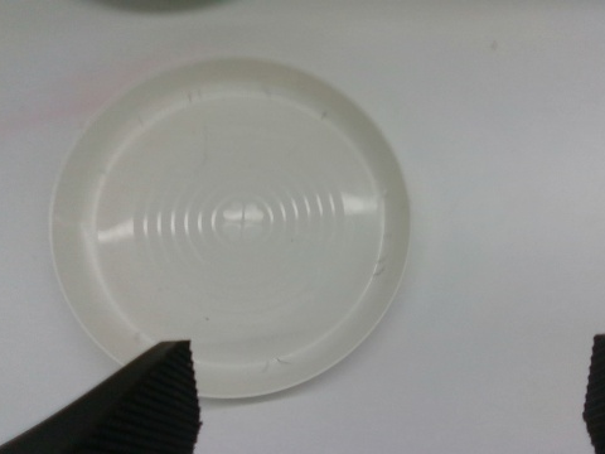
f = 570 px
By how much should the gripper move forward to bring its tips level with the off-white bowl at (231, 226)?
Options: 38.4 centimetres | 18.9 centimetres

18.9 centimetres

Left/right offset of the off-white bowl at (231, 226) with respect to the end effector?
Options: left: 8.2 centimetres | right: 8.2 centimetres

left: 8.2 centimetres

